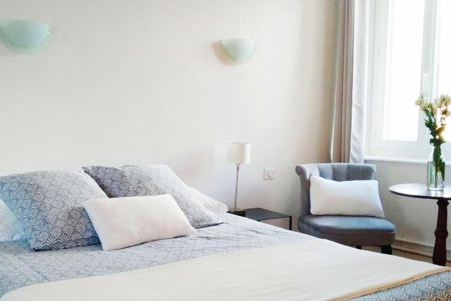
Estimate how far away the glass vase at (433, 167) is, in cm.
310.0
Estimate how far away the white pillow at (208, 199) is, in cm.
312.7
